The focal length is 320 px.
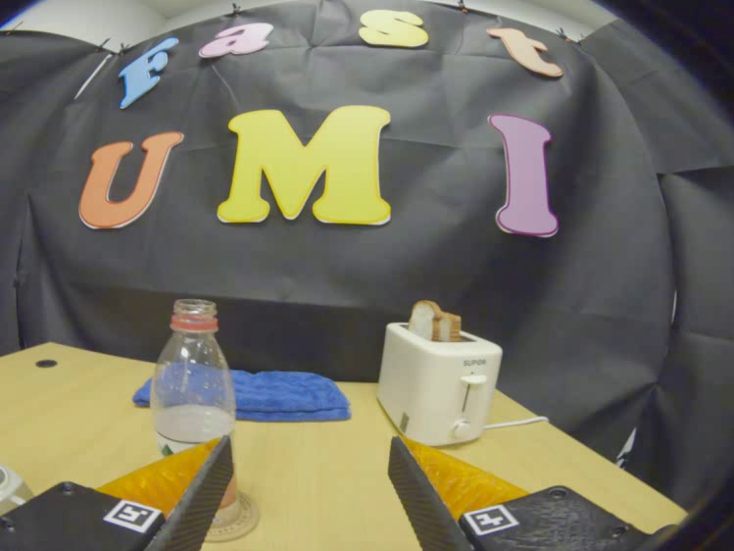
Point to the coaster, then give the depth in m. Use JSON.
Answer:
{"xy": [237, 524], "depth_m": 0.172}

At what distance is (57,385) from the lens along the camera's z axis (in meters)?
0.328

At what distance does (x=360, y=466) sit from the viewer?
0.321 m

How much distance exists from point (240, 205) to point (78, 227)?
566mm

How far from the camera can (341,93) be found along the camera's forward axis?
24.80 inches

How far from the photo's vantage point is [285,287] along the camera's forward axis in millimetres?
606

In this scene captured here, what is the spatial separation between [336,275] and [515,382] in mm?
468

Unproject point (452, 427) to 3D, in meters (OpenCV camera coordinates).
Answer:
(0.125, 0.228, 0.370)

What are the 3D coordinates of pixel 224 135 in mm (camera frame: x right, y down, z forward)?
(-323, -395, 635)

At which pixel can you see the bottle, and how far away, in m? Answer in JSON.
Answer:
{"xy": [193, 376], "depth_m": 0.172}

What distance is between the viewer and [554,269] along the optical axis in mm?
571

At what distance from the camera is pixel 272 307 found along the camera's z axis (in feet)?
1.982

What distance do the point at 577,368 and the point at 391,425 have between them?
1.450 feet

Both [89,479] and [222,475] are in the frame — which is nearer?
[222,475]

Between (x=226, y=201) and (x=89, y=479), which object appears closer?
(x=89, y=479)

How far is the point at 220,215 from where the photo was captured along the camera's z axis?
62.0 centimetres

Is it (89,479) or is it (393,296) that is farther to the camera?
(393,296)

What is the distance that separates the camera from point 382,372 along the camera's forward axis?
0.549 meters

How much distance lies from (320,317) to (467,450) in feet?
1.278
